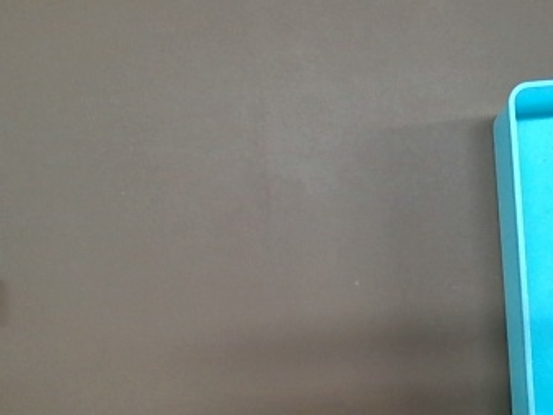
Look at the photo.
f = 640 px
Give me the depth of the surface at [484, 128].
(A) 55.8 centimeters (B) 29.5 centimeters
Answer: A
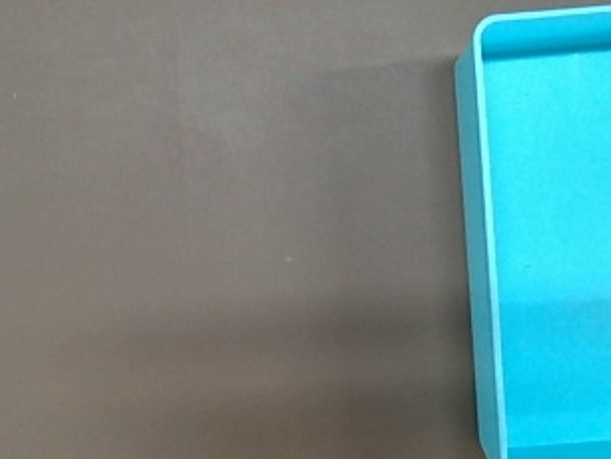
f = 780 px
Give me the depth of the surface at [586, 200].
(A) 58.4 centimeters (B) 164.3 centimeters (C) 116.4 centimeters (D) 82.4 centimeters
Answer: A
